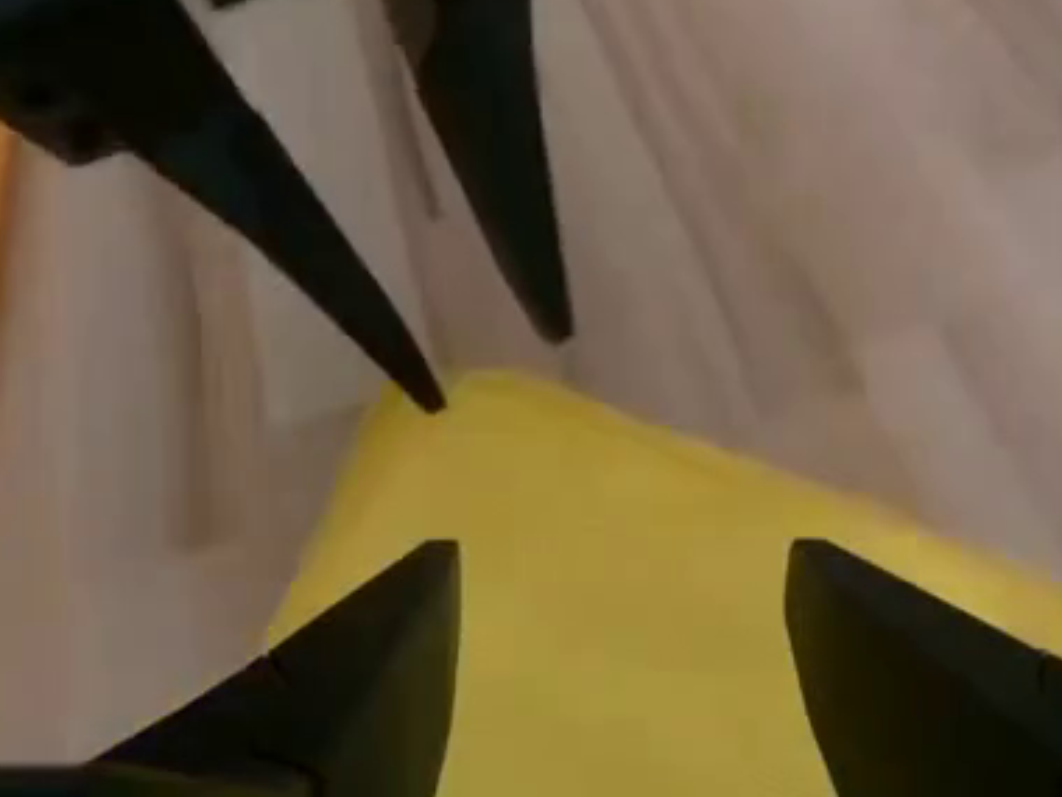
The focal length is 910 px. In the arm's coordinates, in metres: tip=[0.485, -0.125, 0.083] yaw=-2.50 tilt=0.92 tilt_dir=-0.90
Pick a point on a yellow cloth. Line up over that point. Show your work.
Yellow cloth: at (635, 792)
Going straight down, the gripper lands at: (624, 729)
Offset right in the picture ~ 0.002 m
Offset up in the picture ~ -0.011 m
Picture right, in the arm's axes = (cos(yaw), sin(yaw)) = (cos(-2.50), sin(-2.50)) = (-0.801, -0.598)
Picture up, in the arm's axes = (-sin(yaw), cos(yaw)) = (0.598, -0.801)
Move = offset right * picture right + offset up * picture up = 0.002 * (-0.801, -0.598) + (-0.011) * (0.598, -0.801) = (-0.008, 0.008) m
Target = tip + move = (0.485, -0.125) + (-0.008, 0.008) = (0.477, -0.117) m
Distance to move = sqrt((-0.008)**2 + 0.008**2) = 0.011 m
Lined up before the move (within 0.02 m)? 0.011 < 0.02, so yes
